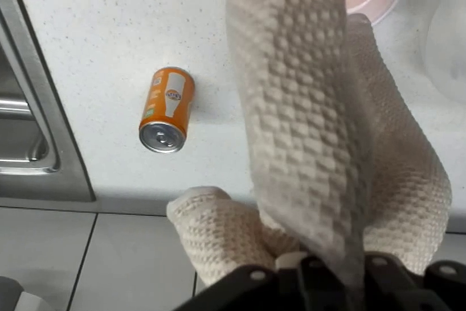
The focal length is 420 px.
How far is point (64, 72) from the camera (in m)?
0.558
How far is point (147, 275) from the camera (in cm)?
75.4
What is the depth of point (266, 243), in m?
0.156
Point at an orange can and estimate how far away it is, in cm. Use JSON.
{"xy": [165, 118], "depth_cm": 48.7}
